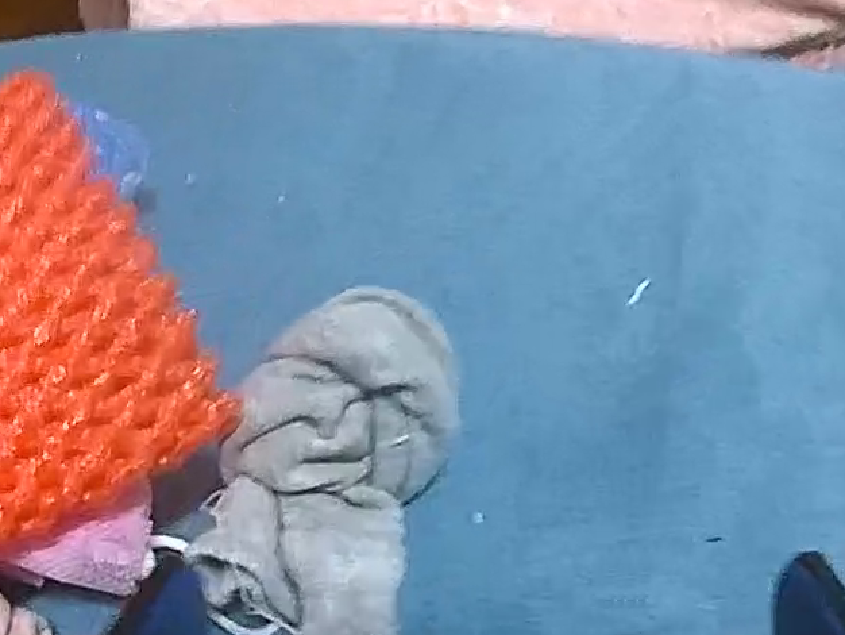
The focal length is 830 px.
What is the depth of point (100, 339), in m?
0.137
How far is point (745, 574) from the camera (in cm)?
16.7
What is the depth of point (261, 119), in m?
0.318
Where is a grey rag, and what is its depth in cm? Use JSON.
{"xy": [348, 414], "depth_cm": 16.0}
